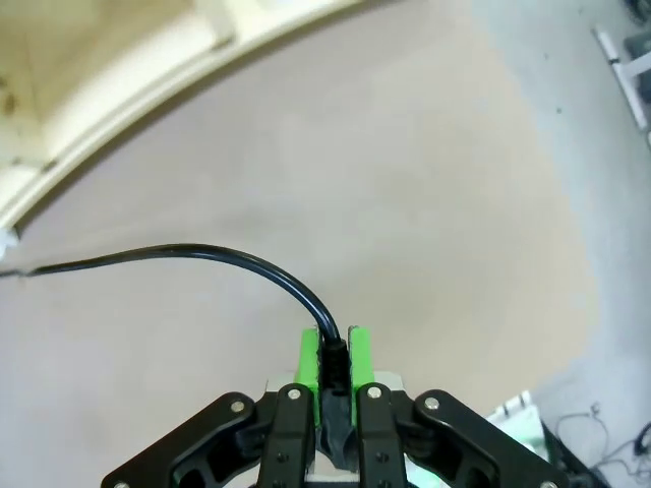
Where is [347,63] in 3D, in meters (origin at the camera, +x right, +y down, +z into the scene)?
(0.020, -0.176, 0.314)

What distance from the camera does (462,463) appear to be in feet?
0.269

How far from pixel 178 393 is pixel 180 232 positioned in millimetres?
165

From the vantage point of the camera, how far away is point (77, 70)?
0.250 meters

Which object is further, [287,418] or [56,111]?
[56,111]

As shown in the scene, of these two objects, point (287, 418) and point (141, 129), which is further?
point (141, 129)

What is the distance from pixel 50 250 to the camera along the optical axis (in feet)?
1.081

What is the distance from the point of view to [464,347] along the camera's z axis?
332mm

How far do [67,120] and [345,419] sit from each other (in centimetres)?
32.0

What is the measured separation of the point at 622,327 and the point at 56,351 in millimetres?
1719

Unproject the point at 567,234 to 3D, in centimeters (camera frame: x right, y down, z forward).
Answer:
(24.8, -1.8, 32.3)

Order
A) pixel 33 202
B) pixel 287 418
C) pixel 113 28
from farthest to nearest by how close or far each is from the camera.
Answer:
pixel 33 202 → pixel 113 28 → pixel 287 418

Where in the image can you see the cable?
[193,251]

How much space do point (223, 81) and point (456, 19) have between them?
243 millimetres

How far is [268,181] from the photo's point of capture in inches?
12.73

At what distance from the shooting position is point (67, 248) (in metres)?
0.329

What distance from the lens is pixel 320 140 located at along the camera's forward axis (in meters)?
0.320

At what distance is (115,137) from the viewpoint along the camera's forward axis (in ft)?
1.048
